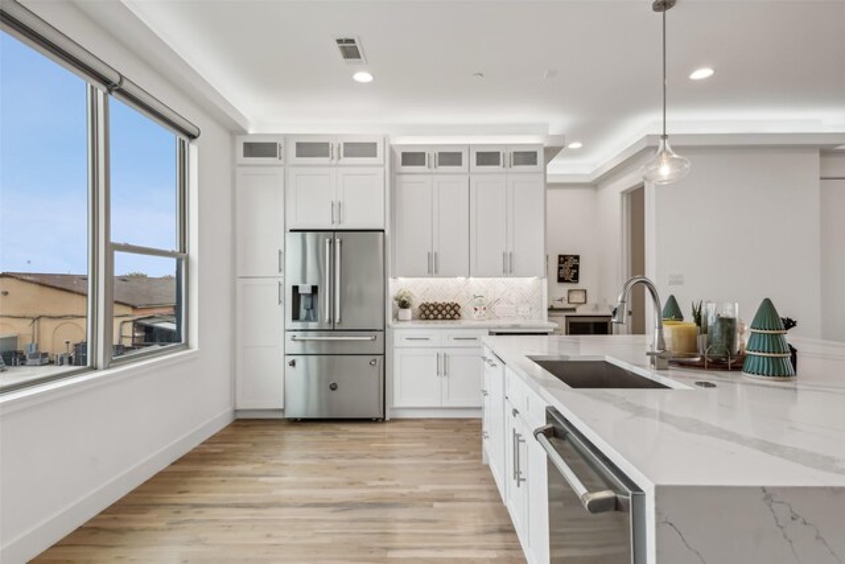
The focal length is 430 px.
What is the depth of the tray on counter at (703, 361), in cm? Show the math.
Edge pixels: (671, 364), (744, 360)
Actual size ≈ 28.8 cm
Size in pixels = √((744 − 671)² + (364 − 360)²) = 73 px
Depth = focal length × actual size ÷ size in pixels = 430 × 28.8 ÷ 73 = 169.6 cm
